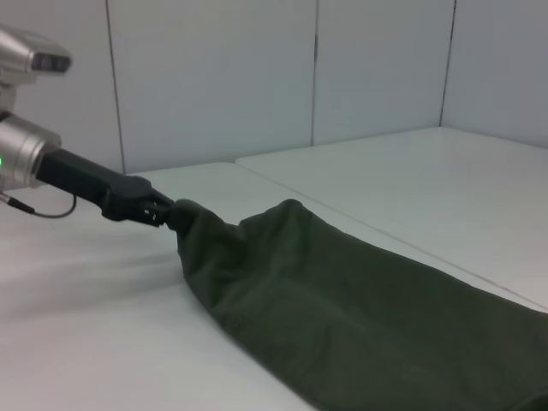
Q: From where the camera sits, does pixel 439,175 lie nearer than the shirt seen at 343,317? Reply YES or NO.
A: NO
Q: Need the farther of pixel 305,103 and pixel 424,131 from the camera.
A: pixel 424,131
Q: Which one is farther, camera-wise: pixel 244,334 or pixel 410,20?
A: pixel 410,20
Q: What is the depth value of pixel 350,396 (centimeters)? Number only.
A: 37.4
